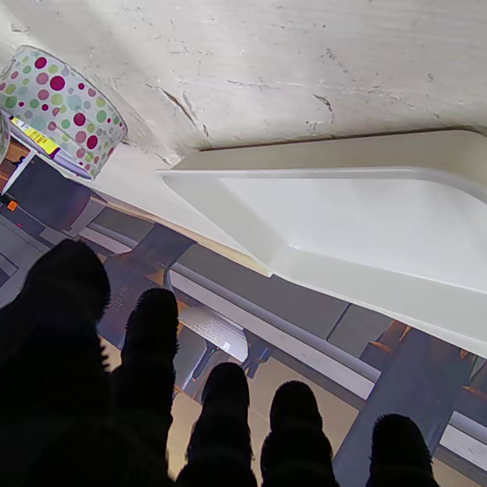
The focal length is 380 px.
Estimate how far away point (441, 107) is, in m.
0.173
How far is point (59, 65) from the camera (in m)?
0.361
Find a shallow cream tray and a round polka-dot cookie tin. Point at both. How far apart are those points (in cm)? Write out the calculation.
Shallow cream tray: pixel (391, 231), depth ≈ 29.9 cm
Round polka-dot cookie tin: pixel (59, 108), depth ≈ 36.2 cm
Gap across the image ≈ 31.0 cm
Depth gap = 36.2 − 29.9 = 6.3 cm
Total distance = √(gap across the image² + depth gap²) = √(31.0² + 6.3²) = 31.6 cm
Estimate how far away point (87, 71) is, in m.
0.351
